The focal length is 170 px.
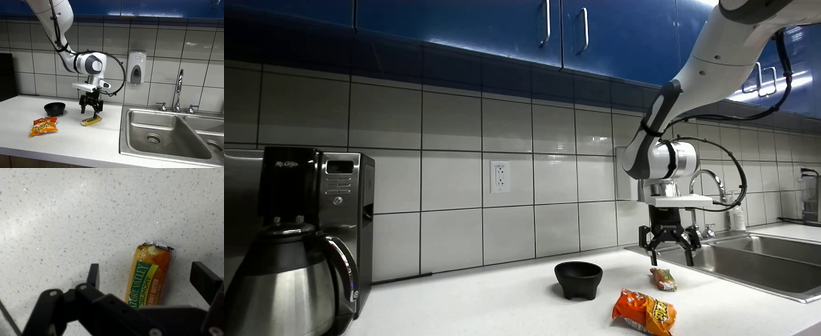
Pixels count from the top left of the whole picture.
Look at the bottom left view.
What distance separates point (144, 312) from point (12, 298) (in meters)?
0.199

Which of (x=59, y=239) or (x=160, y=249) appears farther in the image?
(x=59, y=239)

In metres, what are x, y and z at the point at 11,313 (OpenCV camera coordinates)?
(-0.131, 0.081, 0.225)

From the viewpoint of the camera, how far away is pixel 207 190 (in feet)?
0.691

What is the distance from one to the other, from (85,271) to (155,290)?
0.090 meters

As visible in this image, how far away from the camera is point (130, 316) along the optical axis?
8.2 cm

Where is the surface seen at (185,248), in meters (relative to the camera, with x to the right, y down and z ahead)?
(0.095, -0.004, 0.218)

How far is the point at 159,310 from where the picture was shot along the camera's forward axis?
0.096m

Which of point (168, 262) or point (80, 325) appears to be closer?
point (168, 262)

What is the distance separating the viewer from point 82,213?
212 mm

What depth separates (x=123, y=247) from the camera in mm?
217

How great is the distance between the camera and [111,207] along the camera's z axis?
212 mm

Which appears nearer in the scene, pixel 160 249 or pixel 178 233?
pixel 160 249

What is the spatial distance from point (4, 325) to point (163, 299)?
0.697 feet

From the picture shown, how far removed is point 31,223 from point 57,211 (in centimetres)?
3.6

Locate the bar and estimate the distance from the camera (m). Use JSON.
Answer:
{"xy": [149, 273], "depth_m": 0.193}

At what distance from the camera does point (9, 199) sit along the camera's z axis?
0.209 metres
